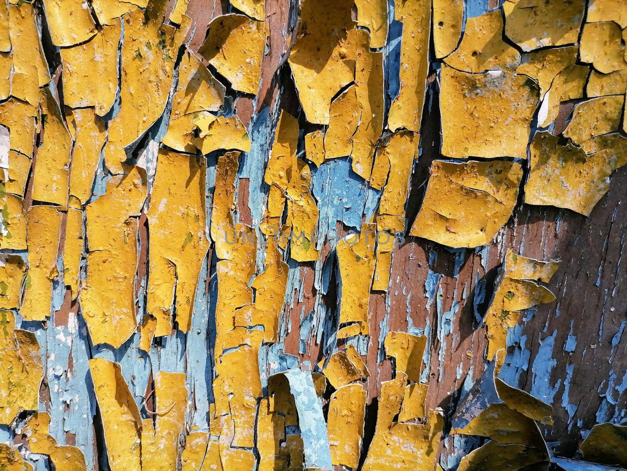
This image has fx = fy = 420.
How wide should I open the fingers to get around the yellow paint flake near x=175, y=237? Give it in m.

0.019 m

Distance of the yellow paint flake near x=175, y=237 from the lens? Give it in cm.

13.5 cm

